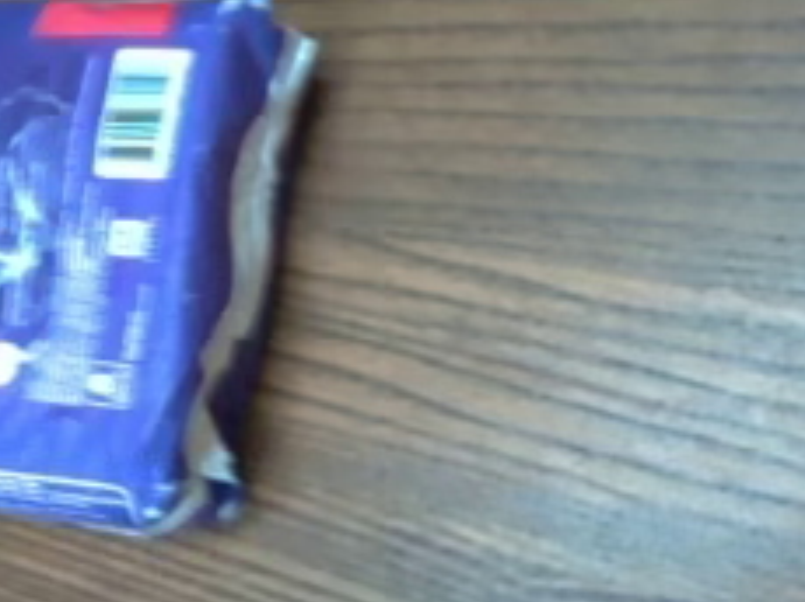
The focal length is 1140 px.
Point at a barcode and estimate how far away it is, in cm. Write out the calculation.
Location: (148, 75)
Opposite edges: (128, 176), (153, 49)
Apparent span = √((153 − 128)² + (176 − 49)²) = 129 px
Physical span ≈ 3.2 cm
Distance = focal length × physical span / apparent span = 1140 × 3.2 / 129 = 28.3 cm
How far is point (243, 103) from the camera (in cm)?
26.9
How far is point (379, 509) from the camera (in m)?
0.29
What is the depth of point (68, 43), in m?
0.28
